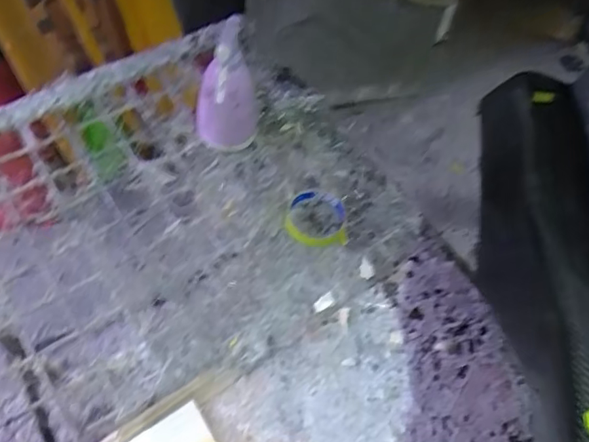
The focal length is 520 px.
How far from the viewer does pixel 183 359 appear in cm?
62.8

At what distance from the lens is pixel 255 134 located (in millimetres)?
791

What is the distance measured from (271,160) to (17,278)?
0.367 meters

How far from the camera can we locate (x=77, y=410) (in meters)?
0.598

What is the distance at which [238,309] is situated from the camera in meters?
0.664

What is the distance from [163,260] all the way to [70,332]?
5.43 inches

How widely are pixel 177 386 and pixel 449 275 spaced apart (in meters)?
0.367

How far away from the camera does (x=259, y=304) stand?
2.185 feet

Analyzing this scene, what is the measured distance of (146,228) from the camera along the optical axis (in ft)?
2.332

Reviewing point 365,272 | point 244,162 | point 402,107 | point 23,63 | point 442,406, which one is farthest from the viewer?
point 402,107

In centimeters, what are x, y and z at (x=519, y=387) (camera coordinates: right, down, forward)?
(27.4, 20.2, 62.5)

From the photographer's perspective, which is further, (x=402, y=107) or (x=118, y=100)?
(x=402, y=107)

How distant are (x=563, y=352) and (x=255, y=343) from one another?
366mm

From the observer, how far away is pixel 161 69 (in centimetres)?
84.6

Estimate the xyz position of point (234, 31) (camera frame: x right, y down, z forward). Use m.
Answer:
(-0.082, -0.262, 0.728)

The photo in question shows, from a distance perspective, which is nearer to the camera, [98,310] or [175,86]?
[98,310]

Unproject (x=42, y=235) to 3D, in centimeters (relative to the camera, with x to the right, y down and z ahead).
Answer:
(-32.3, 1.8, 69.0)

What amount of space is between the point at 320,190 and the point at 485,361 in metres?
0.316

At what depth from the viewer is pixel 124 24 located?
147.9cm

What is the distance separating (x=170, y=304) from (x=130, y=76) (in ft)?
1.239

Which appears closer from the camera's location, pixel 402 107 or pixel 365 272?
pixel 365 272

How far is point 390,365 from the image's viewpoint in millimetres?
635

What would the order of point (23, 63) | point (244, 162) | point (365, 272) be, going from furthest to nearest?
point (23, 63) > point (244, 162) > point (365, 272)
